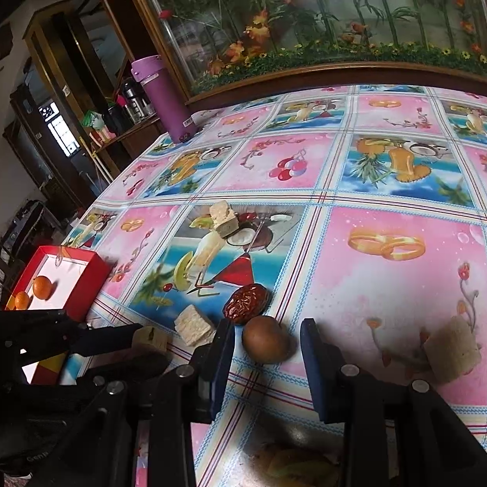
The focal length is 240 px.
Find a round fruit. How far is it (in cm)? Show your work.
Position in the image: (265, 340)
Edge pixels: (248, 321), (282, 361)
Size in the image = √((282 − 248)² + (361 − 321)²) = 52 px
Actual size ≈ 2.6 cm
Depth = focal length × actual size ÷ size in the image = 240 × 2.6 ÷ 52 = 12.0 cm
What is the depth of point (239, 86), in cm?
98.9
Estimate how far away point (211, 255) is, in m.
0.19
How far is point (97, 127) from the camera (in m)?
1.30
